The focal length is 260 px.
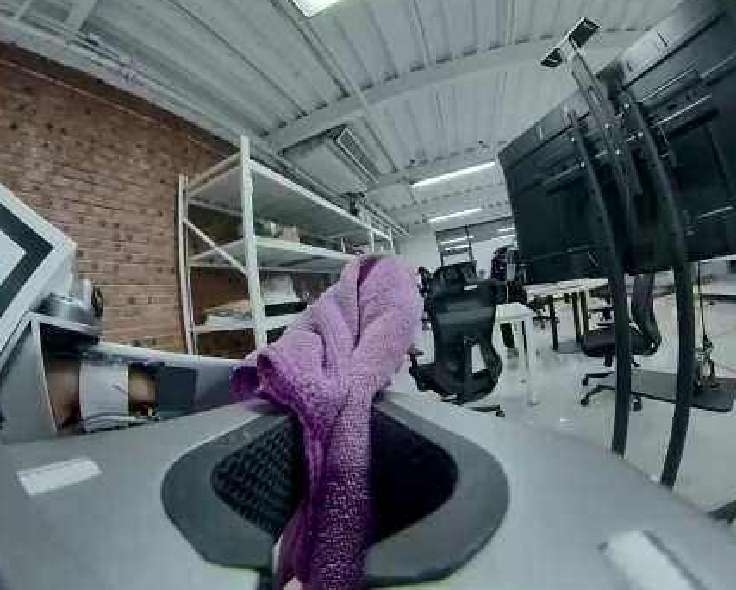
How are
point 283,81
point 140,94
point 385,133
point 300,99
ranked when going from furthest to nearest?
point 385,133, point 300,99, point 283,81, point 140,94

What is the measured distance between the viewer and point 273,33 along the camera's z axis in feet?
3.818

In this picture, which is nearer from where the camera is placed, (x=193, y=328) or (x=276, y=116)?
(x=193, y=328)

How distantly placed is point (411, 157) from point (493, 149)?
4.116 ft

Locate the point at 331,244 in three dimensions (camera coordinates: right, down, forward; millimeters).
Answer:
(-465, -653, 3290)

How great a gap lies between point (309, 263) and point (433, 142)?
7.798ft

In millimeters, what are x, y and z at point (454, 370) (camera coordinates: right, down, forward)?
(528, 464, 1585)

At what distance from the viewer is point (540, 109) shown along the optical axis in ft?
8.060

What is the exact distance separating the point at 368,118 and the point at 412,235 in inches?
131.68

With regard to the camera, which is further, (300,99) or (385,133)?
(385,133)

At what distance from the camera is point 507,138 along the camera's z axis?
3.141 metres

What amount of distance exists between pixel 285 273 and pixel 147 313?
1357mm

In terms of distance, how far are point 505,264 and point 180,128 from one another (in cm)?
329.7

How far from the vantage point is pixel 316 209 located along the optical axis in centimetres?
205.3

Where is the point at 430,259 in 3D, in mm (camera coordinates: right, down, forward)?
(1316, -726, 5442)

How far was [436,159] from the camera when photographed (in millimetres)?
3595

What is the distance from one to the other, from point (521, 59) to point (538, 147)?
58.20 inches

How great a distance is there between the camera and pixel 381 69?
5.633ft

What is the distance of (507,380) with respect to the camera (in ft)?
8.096

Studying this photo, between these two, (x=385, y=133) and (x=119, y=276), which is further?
(x=385, y=133)

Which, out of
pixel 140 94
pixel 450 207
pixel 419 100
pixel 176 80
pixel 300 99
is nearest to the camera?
pixel 140 94

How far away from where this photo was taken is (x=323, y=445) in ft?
0.280

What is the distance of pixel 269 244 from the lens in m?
1.282
